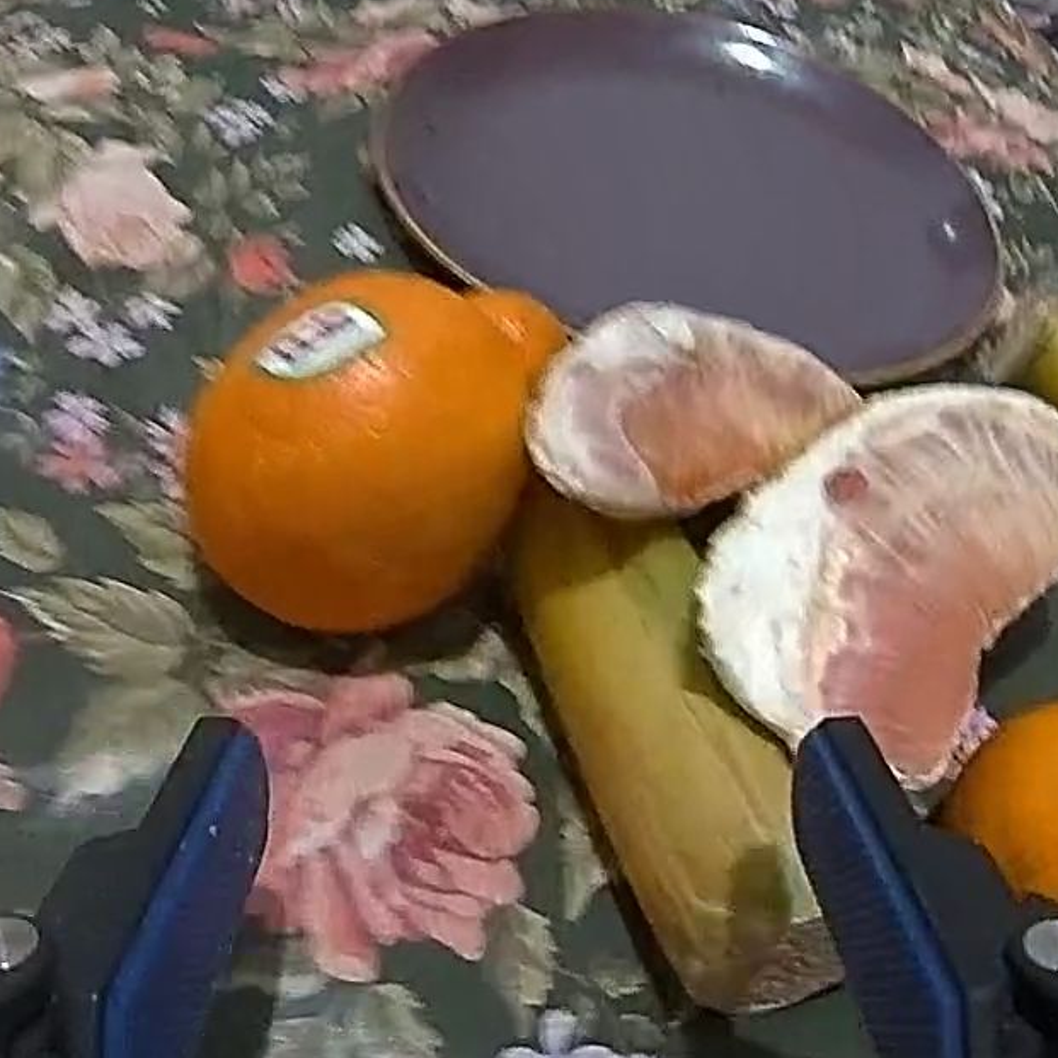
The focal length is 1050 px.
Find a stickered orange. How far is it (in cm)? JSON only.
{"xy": [351, 450], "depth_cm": 16.3}
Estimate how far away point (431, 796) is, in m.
0.169
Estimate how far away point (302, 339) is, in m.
0.169
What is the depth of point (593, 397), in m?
0.177
